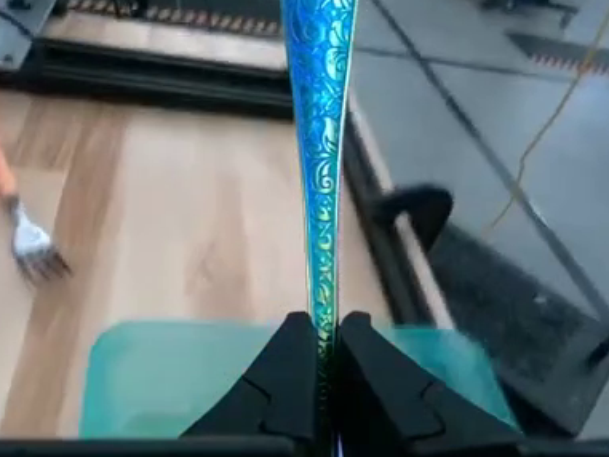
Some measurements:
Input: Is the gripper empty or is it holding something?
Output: The gripper is closed around a decorated handle.
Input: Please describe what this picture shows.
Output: A gripper holds an ornately patterned metallic handle above a translucent container on a wooden surface, with a fork lying to the left and a grey floor visible to the right.
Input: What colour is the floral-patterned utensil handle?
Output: The patterned handle is blue, with gold-toned detailing.
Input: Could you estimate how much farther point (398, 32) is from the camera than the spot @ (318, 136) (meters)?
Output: Depth difference is 3.069 m.
